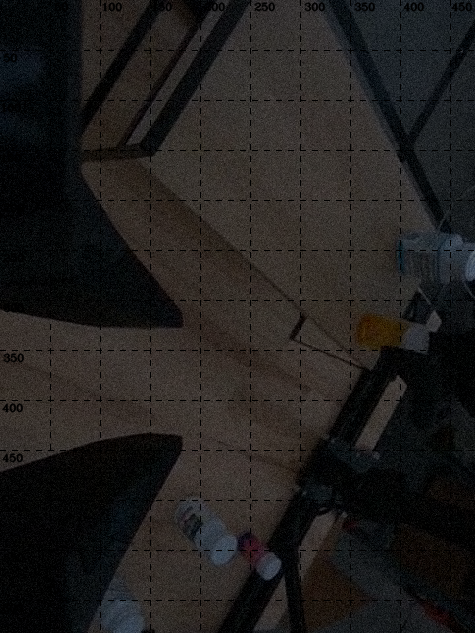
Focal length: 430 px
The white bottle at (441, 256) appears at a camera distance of 469 mm.
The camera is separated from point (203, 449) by 605 mm.
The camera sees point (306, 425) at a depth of 743 mm.
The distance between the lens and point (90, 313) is 83 mm.
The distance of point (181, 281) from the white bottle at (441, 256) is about 293 mm.
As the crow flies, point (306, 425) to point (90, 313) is 704 mm.
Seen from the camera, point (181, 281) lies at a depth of 514 mm.
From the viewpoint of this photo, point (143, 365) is 510 mm away.
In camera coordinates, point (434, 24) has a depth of 2094 mm.
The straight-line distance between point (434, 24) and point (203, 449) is 2362 mm.
